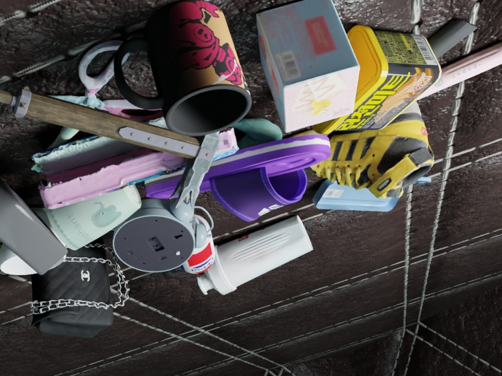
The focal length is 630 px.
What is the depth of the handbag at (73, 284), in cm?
96.5
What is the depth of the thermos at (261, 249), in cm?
120.8
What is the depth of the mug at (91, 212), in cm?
81.4
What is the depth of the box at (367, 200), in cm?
111.5
